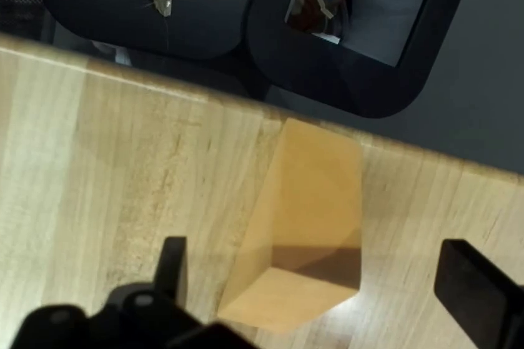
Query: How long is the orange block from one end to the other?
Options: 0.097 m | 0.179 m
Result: 0.097 m
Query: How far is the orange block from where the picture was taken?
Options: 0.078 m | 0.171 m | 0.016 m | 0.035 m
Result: 0.171 m
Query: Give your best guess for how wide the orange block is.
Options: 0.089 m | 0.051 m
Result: 0.051 m
